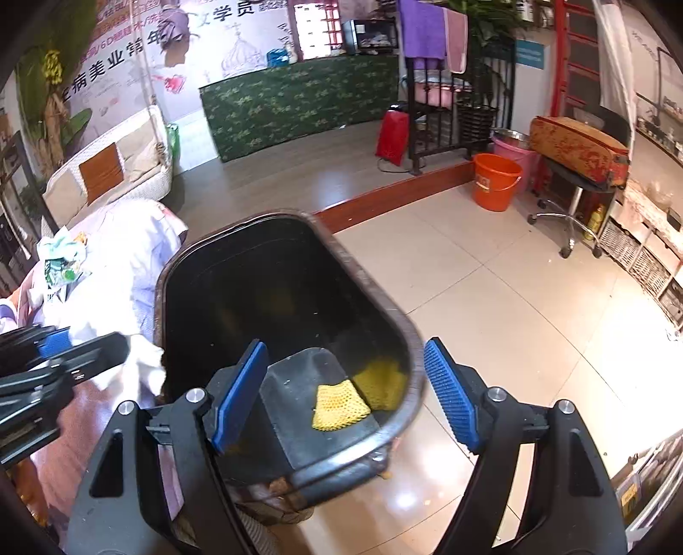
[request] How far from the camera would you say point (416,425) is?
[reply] The camera is 64.2 cm from point (416,425).
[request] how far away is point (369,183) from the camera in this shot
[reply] I'd estimate 131.7 cm.
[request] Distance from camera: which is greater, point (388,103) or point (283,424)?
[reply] Point (388,103) lies farther out.
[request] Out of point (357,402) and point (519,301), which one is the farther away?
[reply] It would be point (519,301).
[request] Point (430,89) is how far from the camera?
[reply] I'd estimate 104.7 cm.
